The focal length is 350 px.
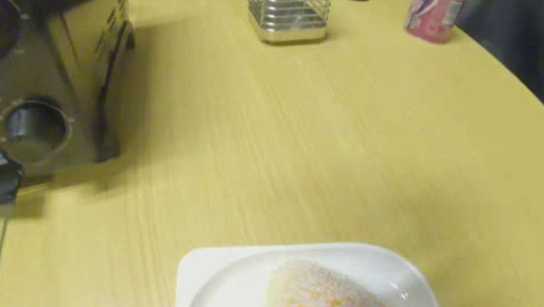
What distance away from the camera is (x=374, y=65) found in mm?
338

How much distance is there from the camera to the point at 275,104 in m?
0.282

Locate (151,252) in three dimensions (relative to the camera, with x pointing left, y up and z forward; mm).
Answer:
(74, -64, 191)

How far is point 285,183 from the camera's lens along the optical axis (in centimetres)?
23.1

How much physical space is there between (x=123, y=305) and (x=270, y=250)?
94 millimetres

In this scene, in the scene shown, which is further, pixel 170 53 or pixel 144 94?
pixel 170 53

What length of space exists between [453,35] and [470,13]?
424 millimetres

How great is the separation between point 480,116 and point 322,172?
19.4 cm

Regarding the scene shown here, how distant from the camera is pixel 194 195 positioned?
0.219m

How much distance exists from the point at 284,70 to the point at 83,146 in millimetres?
193

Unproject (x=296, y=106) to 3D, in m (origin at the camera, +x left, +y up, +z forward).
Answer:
(-0.019, 0.044, 0.282)

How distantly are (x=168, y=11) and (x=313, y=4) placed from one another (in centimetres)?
19.6

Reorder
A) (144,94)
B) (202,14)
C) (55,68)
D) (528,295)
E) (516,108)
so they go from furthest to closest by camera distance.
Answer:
(202,14) > (516,108) > (144,94) > (528,295) > (55,68)

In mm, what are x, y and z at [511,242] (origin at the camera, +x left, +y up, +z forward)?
(-178, -70, 207)

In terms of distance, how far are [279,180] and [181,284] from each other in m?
0.102

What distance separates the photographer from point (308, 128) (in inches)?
10.52

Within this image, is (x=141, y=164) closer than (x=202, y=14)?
Yes

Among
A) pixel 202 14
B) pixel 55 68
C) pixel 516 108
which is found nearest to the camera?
pixel 55 68

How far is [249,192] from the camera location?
223mm

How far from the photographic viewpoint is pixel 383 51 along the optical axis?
361 mm

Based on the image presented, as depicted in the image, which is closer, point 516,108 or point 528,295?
point 528,295

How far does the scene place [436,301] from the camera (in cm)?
16.6

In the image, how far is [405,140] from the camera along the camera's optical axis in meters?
0.267
